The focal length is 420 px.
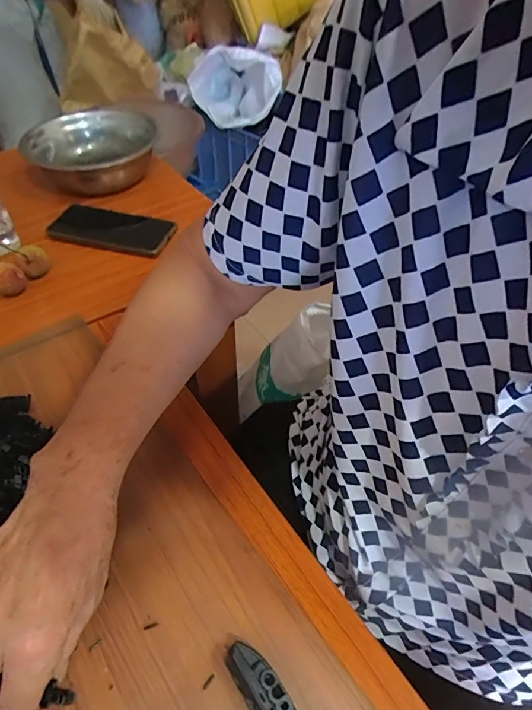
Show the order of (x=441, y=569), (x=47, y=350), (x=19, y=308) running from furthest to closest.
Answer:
(x=19, y=308)
(x=47, y=350)
(x=441, y=569)

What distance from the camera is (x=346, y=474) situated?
34.1 centimetres

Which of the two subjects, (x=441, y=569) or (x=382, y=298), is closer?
(x=382, y=298)

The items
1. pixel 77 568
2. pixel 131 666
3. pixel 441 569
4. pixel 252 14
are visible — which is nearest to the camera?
pixel 77 568

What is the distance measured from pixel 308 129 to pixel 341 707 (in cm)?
34.1

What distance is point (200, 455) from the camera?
35.7 centimetres

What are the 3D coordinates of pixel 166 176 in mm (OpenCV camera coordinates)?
(-167, -284, 750)

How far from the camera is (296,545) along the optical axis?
1.001 feet

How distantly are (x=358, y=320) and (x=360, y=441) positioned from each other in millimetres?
98

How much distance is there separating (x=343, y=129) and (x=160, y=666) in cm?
33.7

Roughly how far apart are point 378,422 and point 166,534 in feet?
0.595

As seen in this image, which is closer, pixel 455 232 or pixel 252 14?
pixel 455 232

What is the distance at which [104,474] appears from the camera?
0.237 metres

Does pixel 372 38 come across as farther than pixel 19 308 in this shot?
No

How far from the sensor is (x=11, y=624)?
187 mm

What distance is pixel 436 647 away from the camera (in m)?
0.328

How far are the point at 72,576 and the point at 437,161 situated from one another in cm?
27.5

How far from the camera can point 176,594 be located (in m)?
0.276

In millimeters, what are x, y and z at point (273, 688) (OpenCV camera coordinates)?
(5, 203, 225)

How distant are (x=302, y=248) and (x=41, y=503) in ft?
0.742

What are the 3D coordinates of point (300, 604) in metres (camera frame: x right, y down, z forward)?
(0.025, 0.178, 0.275)

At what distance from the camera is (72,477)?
0.748 feet

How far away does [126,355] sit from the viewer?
0.956 feet
